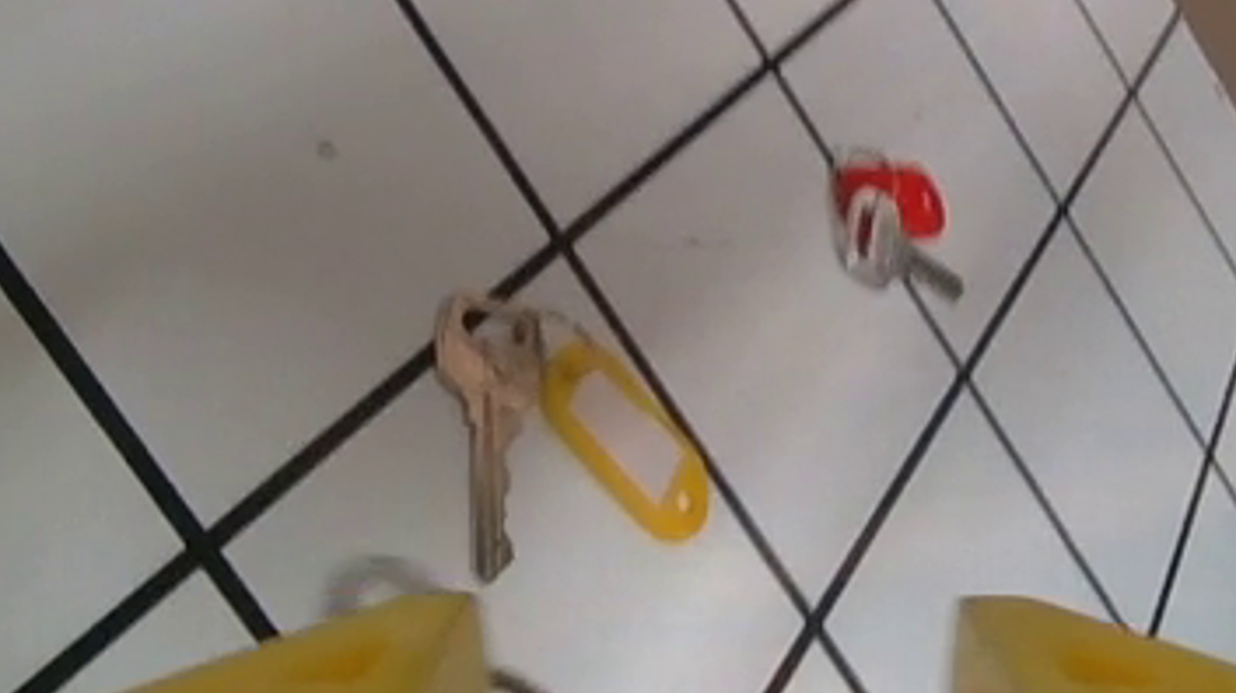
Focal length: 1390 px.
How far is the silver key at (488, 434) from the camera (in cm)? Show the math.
Physical span: about 5.2 cm
Endpoints: (488, 302), (488, 582)
Apparent span = 582 - 302 = 280 px
Depth = focal length * physical span / apparent span = 1390 * 5.2 / 280 = 25.8 cm
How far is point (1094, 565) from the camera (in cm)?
39.1
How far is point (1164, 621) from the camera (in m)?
0.407
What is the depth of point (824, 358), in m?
0.337
